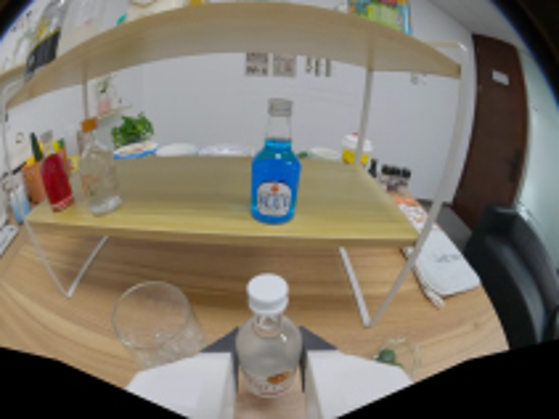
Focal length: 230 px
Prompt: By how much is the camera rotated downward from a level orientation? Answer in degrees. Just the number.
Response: 31

